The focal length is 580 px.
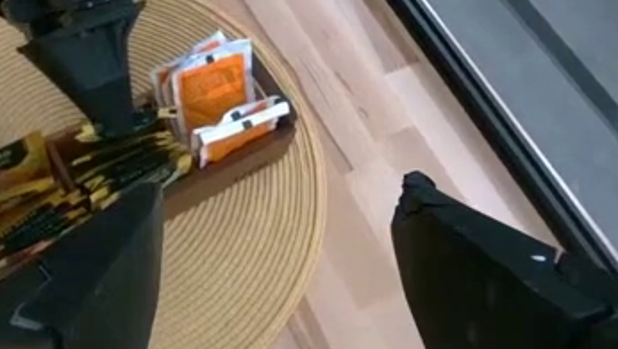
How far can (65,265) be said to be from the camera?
0.232ft

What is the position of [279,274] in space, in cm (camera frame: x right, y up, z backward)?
(-2.3, -7.1, -42.9)

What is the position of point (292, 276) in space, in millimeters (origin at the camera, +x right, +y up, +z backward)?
(-14, -72, -432)

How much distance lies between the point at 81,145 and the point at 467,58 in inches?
13.86

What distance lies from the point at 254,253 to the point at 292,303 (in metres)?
0.04

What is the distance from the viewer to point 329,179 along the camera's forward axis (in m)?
0.47

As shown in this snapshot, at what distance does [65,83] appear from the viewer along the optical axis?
30.9 centimetres

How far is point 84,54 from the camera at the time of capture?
0.30m

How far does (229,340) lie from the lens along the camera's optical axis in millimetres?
402

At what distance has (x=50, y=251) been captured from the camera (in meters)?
0.07

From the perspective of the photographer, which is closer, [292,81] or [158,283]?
[158,283]

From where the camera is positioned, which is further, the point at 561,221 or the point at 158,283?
the point at 561,221

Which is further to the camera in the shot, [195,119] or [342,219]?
[342,219]

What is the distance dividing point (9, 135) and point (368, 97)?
0.976 ft

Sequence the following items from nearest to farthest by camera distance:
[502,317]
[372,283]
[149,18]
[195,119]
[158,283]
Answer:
[502,317] → [158,283] → [195,119] → [372,283] → [149,18]

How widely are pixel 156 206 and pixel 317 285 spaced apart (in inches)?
13.73

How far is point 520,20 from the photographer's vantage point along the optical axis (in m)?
1.87

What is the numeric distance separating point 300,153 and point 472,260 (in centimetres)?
39.3

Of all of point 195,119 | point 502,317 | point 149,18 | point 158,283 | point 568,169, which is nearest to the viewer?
point 502,317

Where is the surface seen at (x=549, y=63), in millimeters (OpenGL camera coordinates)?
(711, 335, -1818)

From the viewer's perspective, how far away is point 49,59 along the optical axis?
0.964ft

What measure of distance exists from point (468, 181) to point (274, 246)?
179 millimetres

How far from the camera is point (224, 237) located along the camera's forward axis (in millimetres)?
429
